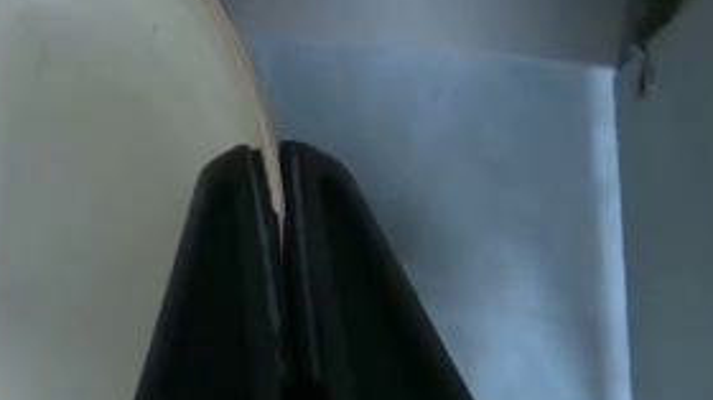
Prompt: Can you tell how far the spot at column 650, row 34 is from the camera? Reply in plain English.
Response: It's 73.4 centimeters away.

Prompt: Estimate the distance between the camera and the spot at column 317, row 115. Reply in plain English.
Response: Close to 96.8 centimeters.

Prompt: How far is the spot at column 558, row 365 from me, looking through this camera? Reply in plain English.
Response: That's 92.7 centimeters.

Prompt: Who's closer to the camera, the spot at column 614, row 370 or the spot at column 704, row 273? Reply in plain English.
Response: Should be the spot at column 704, row 273.

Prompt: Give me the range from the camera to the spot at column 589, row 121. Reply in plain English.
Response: Approximately 94.7 centimeters.

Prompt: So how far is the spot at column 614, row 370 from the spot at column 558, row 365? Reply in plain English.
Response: Best guess: 5.4 centimeters.

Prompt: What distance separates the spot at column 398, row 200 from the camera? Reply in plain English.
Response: 95.4 centimeters.

